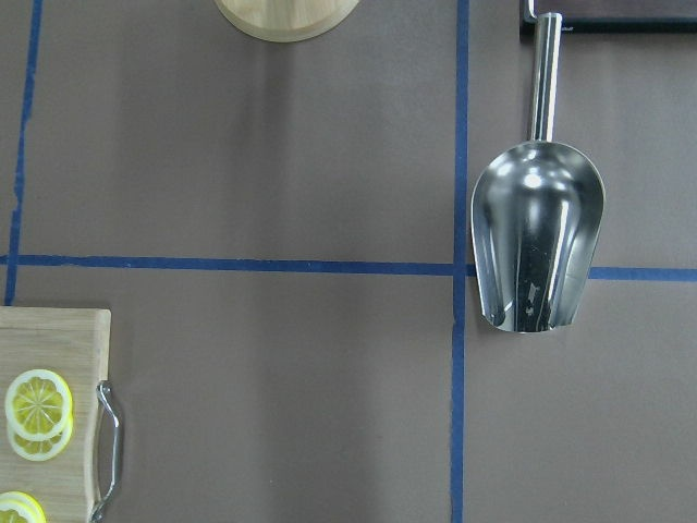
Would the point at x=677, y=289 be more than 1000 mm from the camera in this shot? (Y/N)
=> N.
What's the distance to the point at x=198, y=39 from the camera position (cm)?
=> ~46.1 cm.
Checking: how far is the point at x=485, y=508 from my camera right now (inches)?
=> ~15.8 in.
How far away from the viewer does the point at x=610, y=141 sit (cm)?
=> ~41.6 cm.
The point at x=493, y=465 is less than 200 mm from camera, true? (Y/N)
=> N.
